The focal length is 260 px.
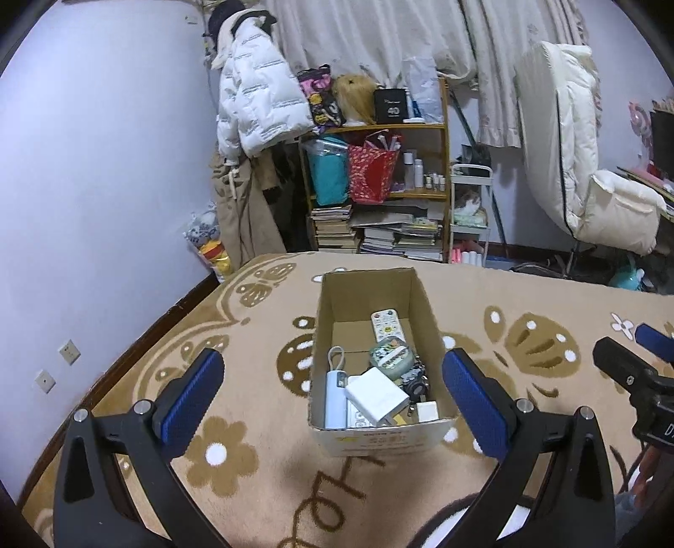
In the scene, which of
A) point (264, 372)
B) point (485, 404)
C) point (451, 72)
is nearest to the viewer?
point (485, 404)

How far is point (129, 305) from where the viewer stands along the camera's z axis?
3.003 ft

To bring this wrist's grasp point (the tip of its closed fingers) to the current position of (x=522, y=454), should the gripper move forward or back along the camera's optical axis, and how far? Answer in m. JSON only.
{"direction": "back", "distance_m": 0.089}

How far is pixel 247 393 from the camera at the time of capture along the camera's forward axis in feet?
1.147

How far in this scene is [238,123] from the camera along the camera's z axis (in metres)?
0.824

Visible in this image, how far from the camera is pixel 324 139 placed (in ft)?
3.489

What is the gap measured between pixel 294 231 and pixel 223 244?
0.397 metres

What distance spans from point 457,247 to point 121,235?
63.82 inches

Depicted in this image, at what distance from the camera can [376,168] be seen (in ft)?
3.283

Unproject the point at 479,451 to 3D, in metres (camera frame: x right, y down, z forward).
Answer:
(0.182, 0.220, 0.229)

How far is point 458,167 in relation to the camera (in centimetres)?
95.5

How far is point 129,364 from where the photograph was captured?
86.1 centimetres

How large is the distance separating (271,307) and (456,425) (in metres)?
0.406

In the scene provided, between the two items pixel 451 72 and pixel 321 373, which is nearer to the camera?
pixel 321 373

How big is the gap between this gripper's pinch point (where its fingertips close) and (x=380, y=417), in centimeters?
18.0

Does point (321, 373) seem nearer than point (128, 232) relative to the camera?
Yes

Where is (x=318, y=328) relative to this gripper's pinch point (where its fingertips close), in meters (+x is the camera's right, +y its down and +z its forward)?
(-0.018, 0.030, 0.185)

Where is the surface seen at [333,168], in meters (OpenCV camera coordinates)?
(0.002, -0.466, 1.072)

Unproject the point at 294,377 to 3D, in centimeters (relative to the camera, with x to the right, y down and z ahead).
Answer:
(-5.8, 15.5, 36.8)

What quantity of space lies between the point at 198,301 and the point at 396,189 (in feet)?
3.849

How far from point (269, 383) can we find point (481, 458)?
1.045 ft

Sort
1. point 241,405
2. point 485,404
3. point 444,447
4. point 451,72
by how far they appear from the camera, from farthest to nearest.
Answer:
1. point 451,72
2. point 241,405
3. point 444,447
4. point 485,404

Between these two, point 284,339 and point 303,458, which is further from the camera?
point 284,339

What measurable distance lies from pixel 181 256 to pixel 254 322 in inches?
37.37

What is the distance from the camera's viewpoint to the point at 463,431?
260 mm

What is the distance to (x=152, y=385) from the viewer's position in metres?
0.364

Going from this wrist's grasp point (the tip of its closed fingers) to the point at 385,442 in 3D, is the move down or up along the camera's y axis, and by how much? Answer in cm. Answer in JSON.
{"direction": "down", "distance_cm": 13.6}
